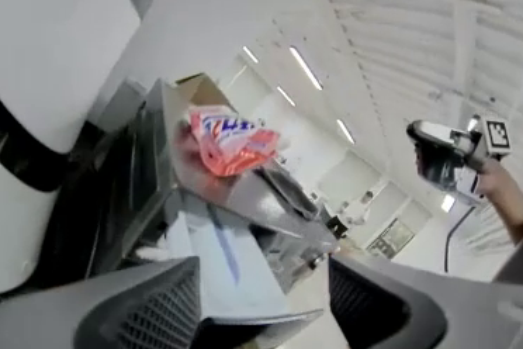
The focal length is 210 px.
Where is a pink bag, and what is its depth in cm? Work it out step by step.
Pixel: (235, 144)
Opposite edges: (197, 140), (277, 140)
Apparent span = 277 - 197 = 80 px
True span ≈ 15.4 cm
Depth = focal length * true span / apparent span = 210 * 15.4 / 80 = 40.4 cm
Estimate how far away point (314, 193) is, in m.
6.244
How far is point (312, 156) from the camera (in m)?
6.454
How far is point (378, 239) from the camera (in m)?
4.877
